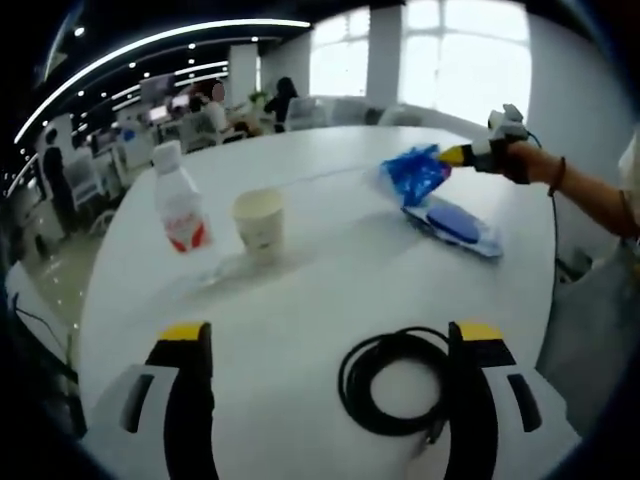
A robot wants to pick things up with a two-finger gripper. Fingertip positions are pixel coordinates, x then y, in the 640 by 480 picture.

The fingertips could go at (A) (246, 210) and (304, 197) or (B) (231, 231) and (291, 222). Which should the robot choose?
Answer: B

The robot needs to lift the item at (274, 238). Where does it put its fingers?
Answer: [[228, 230], [293, 217]]

